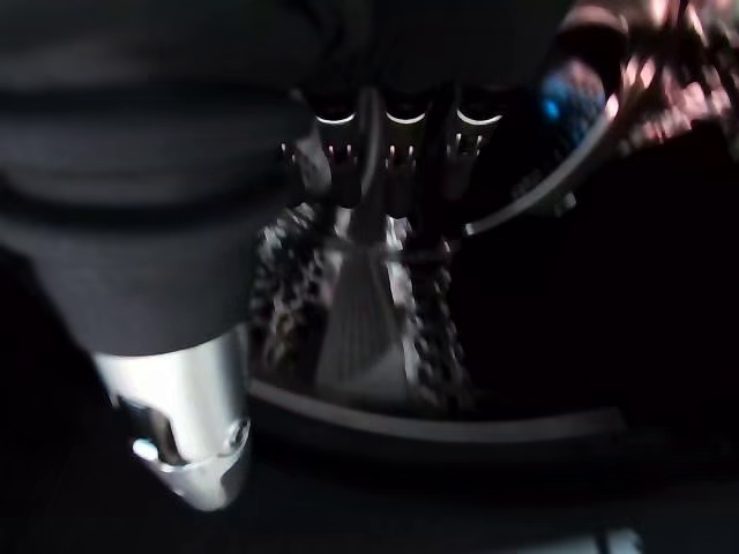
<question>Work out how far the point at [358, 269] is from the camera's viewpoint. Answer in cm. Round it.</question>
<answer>The depth is 15 cm.</answer>
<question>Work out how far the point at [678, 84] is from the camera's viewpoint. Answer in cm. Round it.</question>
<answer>The depth is 13 cm.</answer>
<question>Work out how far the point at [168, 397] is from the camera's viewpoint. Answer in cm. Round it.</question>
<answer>The depth is 7 cm.</answer>
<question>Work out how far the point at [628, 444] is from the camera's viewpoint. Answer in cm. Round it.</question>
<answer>The depth is 12 cm.</answer>
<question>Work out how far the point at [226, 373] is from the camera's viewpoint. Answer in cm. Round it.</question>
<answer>The depth is 7 cm.</answer>
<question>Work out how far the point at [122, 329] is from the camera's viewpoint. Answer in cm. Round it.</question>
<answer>The depth is 6 cm.</answer>
